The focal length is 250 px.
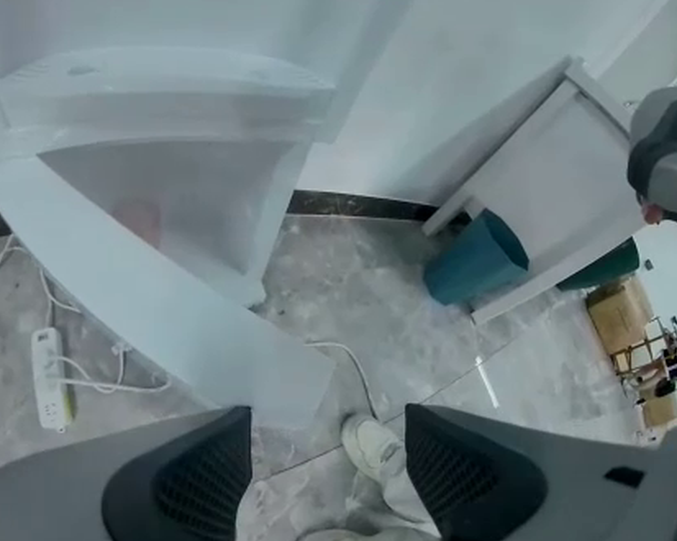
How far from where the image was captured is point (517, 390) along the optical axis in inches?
30.32

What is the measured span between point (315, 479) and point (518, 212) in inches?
36.50

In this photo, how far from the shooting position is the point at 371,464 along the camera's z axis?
0.388m

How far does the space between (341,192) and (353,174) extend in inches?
2.72

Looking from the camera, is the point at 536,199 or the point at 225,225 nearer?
the point at 225,225

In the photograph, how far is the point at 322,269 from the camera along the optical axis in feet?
2.172

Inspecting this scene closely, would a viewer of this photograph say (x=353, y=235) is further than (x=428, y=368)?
Yes

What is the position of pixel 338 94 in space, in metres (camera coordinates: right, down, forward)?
(0.001, -0.150, 0.188)

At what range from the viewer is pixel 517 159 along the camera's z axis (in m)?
0.680

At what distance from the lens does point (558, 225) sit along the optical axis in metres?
0.612

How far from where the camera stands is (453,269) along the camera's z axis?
72.1 centimetres

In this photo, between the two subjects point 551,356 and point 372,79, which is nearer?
point 372,79

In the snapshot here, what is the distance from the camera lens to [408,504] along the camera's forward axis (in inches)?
12.23

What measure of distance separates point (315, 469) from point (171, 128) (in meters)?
0.543

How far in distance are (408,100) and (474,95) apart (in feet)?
0.666

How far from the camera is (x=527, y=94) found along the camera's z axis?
557 millimetres

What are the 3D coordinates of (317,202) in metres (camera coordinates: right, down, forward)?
(-0.062, -0.202, 0.720)

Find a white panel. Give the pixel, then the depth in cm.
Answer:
(546,194), 62.7 cm
